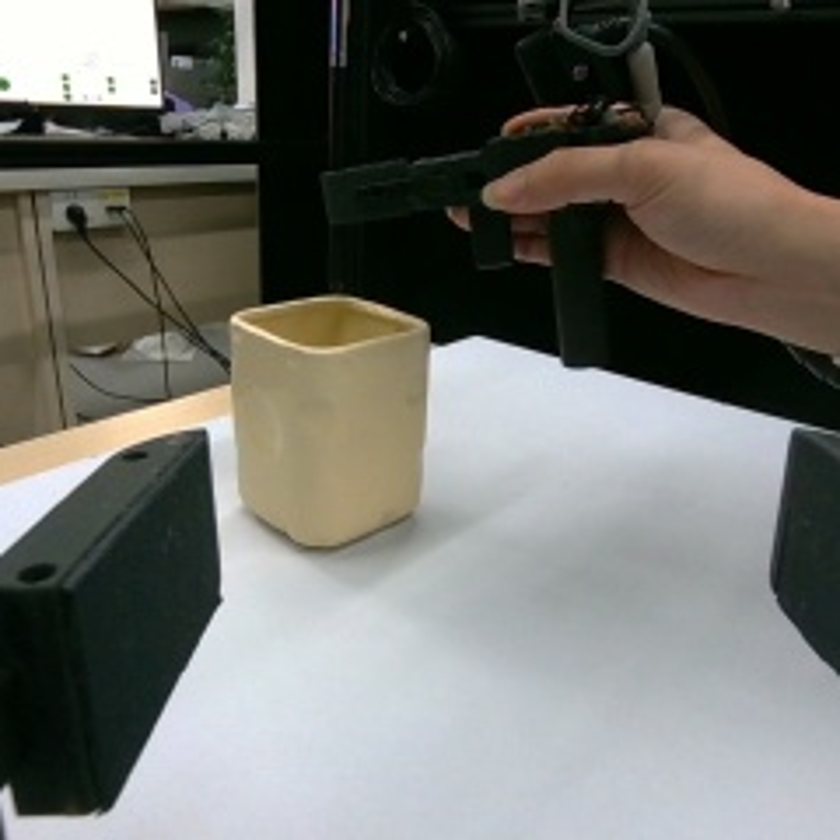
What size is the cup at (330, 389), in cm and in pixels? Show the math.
Actual span ≈ 13.9 cm
Edge pixels: (330, 295), (330, 547)
Span in pixels = 547 − 295 = 252 px
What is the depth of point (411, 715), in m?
0.28
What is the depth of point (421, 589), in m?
0.36
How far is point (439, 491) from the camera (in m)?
0.45
